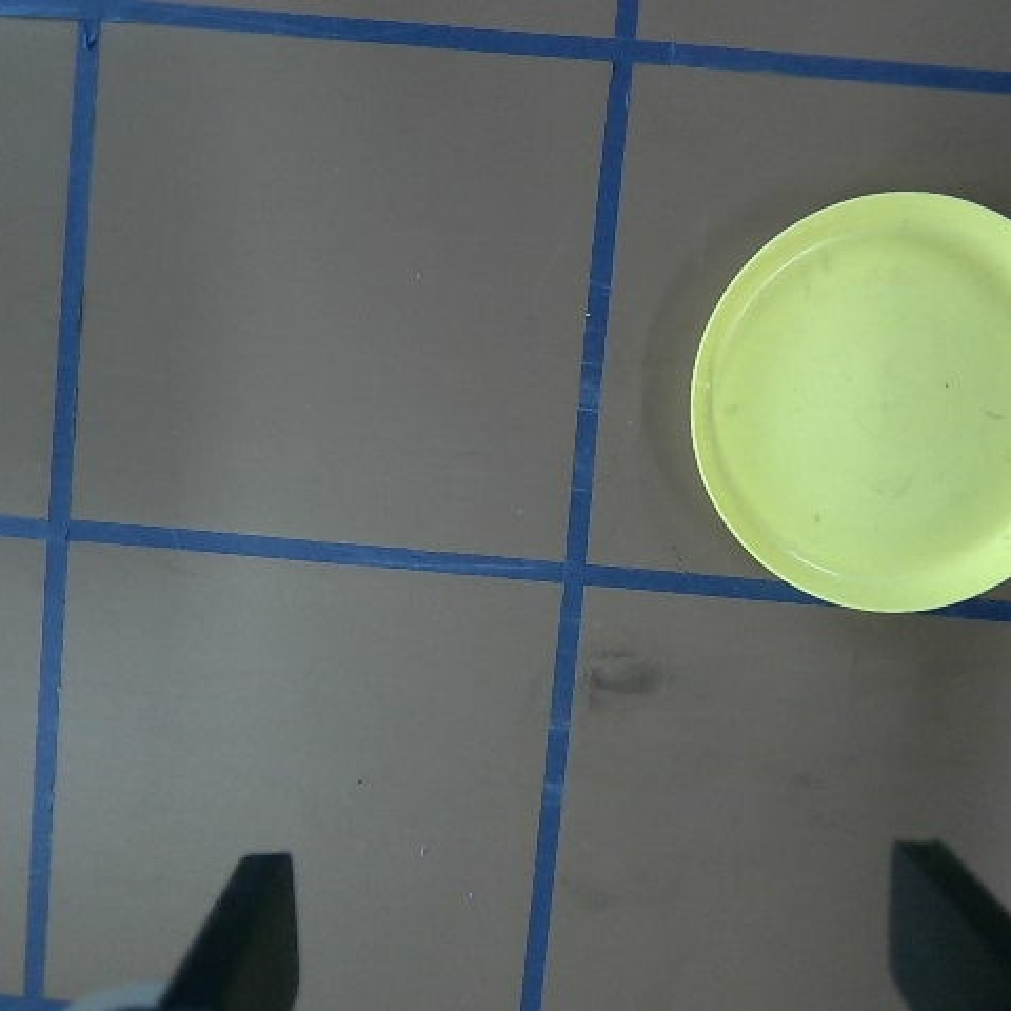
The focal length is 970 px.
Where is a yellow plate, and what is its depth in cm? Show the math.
Pixel: (898, 403)
Endpoints: (899, 192), (899, 611)
Apparent span = 611 - 192 = 419 px
Actual span ~ 18.7 cm
Distance from the camera = focal length * actual span / apparent span = 970 * 18.7 / 419 = 43.3 cm
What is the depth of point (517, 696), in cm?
46.3
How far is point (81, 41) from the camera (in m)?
0.44
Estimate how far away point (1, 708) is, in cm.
46.6
